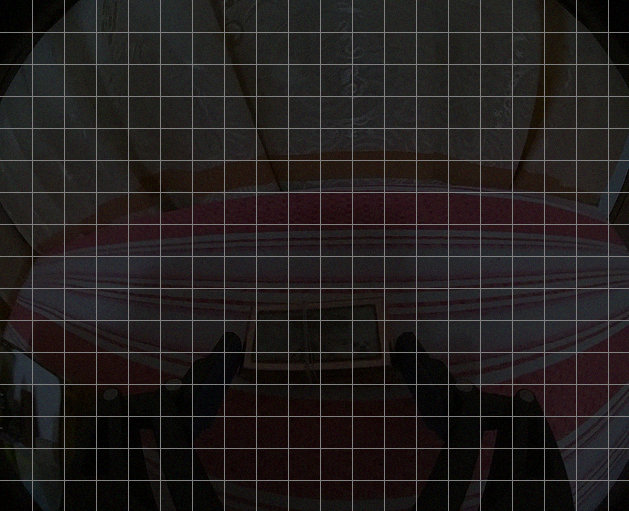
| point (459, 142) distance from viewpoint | 8.0 inches |
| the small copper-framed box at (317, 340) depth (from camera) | 4.1 inches |
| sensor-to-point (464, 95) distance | 6.4 inches |
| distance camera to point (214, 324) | 6.0 inches |
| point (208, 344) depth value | 5.6 inches |
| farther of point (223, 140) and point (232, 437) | point (223, 140) |
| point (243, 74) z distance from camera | 6.2 inches |
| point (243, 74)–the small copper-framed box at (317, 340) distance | 8.8 inches |
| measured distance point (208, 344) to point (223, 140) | 7.8 inches |
